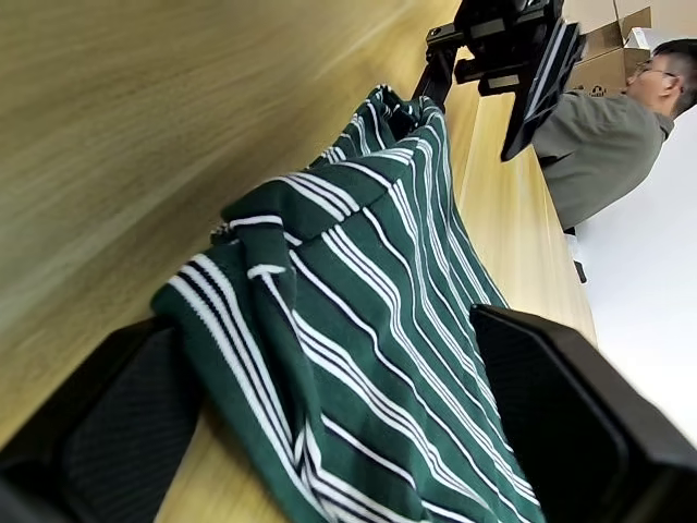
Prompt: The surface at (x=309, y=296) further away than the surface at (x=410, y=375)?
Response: no

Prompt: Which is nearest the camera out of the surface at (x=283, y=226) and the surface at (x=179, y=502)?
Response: The surface at (x=179, y=502) is nearer.

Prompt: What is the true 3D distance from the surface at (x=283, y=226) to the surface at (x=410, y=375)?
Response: Roughly 8.8 cm.

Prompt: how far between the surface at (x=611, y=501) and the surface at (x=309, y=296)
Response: 8.8 cm

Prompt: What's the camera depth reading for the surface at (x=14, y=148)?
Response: Maybe 7.2 cm.

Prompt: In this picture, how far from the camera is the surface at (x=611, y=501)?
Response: The depth is 5.2 cm.

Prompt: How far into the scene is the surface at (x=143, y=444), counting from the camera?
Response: The surface at (x=143, y=444) sits about 6.4 cm away.

